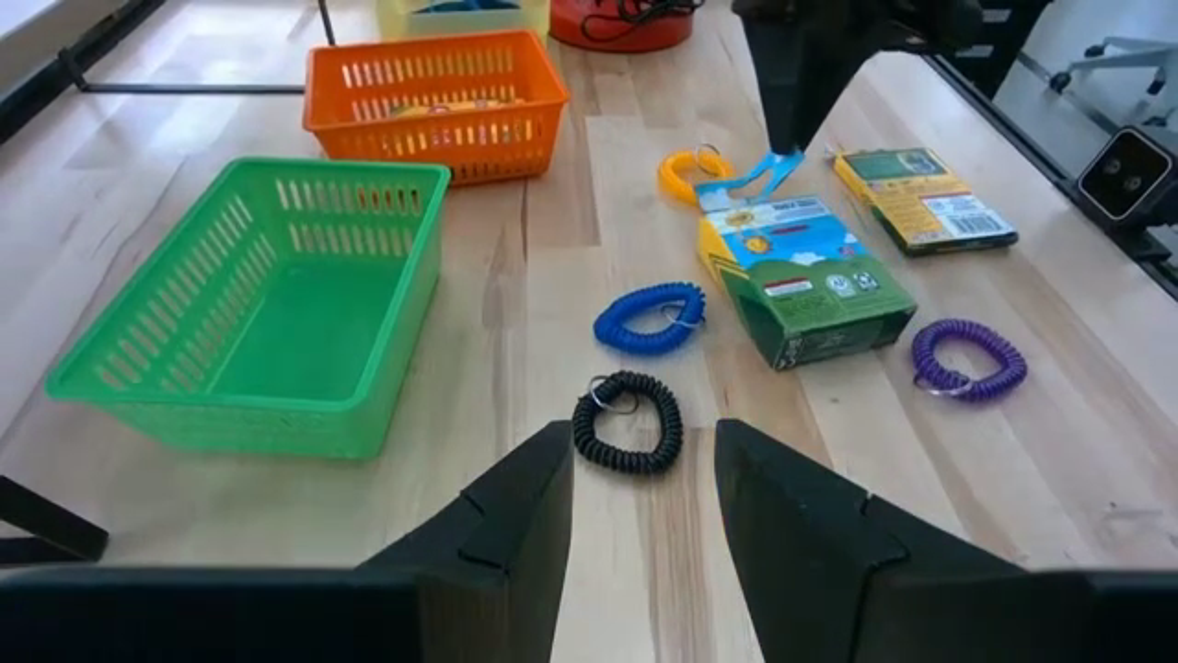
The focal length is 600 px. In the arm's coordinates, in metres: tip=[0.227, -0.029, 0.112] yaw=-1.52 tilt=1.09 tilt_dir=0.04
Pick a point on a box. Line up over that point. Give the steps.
Box: pixel (823, 304)
Going straight down, the gripper lands at: (615, 646)
Gap right in the image ≈ 0.101 m
Gap up in the image ≈ 0.144 m
Image right, in the arm's axes = (cos(yaw), sin(yaw)) = (cos(-1.52), sin(-1.52)) = (0.051, -0.999)
Image up, in the arm's axes = (-sin(yaw), cos(yaw)) = (0.999, 0.051)
Move = gap right × image right + gap up × image up = 0.101 × (0.051, -0.999) + 0.144 × (0.999, 0.051) = (0.149, -0.094) m
Goal = tip + move = (0.227, -0.029) + (0.149, -0.094) = (0.376, -0.123) m
Distance to move = √(0.149² + (-0.094)²) = 0.176 m
Already lined up (within 0.02 m)? 0.176 ≥ 0.02, so no
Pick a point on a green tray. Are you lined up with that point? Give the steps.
Green tray: pixel (243, 352)
Going straight down, the gripper lands at: (615, 646)
Gap right in the image ≈ -0.177 m
Gap up in the image ≈ 0.127 m
Image right, in the arm's axes = (cos(yaw), sin(yaw)) = (cos(-1.52), sin(-1.52)) = (0.051, -0.999)
Image up, in the arm's axes = (-sin(yaw), cos(yaw)) = (0.999, 0.051)
Move = gap right × image right + gap up × image up = -0.177 × (0.051, -0.999) + 0.127 × (0.999, 0.051) = (0.118, 0.183) m
Goal = tip + move = (0.227, -0.029) + (0.118, 0.183) = (0.345, 0.154) m
Distance to move = √(0.118² + 0.183²) = 0.218 m
Lined up (within 0.02 m)? 0.218 ≥ 0.02, so no
